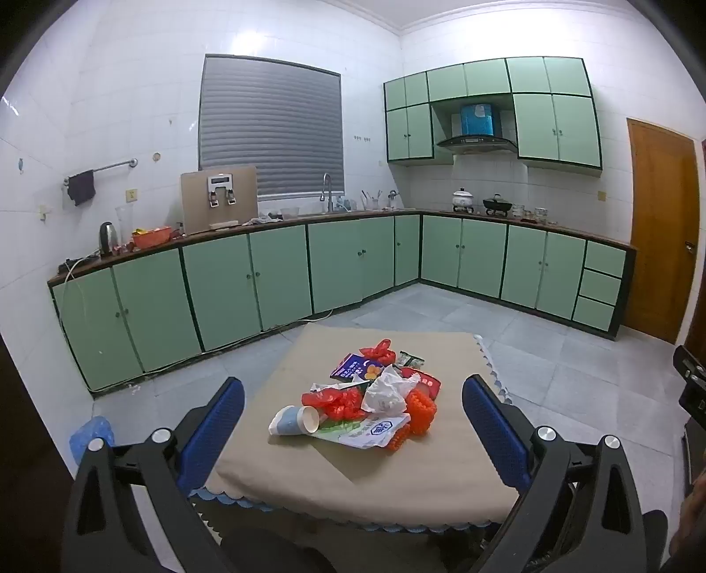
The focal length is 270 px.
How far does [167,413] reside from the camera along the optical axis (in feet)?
3.431

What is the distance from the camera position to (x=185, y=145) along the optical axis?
1447 mm

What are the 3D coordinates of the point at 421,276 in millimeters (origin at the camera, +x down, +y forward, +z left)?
(-253, 2791, -719)

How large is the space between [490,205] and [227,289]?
90.33 inches

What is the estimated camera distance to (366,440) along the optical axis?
1.204 ft

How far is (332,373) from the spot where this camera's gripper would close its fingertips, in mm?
513

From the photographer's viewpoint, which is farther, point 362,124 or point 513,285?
point 362,124

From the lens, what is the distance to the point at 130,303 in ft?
3.671

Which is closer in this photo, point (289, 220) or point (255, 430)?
point (255, 430)

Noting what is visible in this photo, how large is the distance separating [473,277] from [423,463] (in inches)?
88.43

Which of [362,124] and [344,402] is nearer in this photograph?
[344,402]

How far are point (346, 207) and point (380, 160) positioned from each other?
0.761 metres

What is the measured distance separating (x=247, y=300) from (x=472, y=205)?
233.5cm

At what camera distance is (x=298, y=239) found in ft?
5.795

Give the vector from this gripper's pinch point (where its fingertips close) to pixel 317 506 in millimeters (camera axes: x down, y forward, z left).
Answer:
(283, 193, 56)

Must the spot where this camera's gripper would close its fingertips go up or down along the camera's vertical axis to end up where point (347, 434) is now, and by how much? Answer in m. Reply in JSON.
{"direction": "down", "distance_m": 0.184}

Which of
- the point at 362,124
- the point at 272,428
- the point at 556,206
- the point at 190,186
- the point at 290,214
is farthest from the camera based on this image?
the point at 362,124

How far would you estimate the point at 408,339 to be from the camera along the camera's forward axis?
77.3 centimetres

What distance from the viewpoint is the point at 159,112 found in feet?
3.941

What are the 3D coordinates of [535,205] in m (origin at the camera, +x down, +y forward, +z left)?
(-0.919, 2.065, -1.764)

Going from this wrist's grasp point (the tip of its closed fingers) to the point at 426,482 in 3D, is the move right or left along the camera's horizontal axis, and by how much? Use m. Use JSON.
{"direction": "right", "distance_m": 0.114}

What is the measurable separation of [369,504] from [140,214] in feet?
6.727

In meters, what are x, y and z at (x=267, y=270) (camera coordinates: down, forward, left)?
(-0.192, 1.681, 0.557)

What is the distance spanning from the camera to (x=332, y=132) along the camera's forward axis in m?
2.227

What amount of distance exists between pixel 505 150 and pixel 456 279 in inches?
57.40

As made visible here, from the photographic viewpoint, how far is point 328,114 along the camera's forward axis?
7.016 feet

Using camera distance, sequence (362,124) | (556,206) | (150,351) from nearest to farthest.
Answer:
(150,351), (556,206), (362,124)
